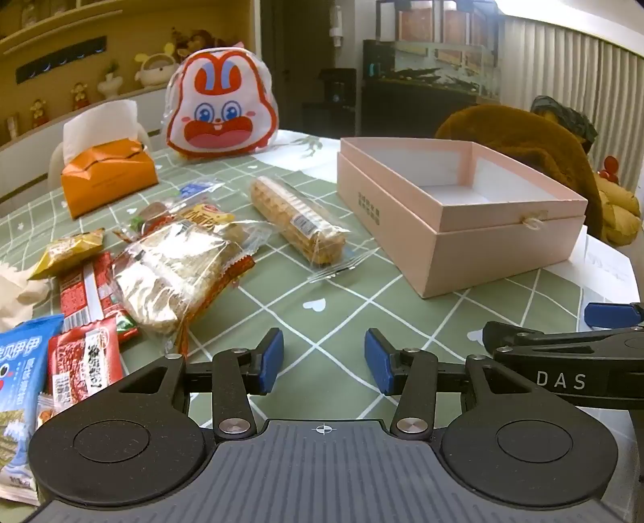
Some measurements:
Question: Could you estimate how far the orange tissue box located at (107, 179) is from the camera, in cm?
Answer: Around 34.6 cm

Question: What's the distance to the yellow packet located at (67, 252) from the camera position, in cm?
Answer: Around 20.1 cm

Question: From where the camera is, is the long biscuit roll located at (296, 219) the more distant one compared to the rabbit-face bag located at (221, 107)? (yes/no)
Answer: No

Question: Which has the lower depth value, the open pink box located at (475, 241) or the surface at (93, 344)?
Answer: The surface at (93, 344)

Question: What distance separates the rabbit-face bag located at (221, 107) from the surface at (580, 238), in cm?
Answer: Around 57.6 cm

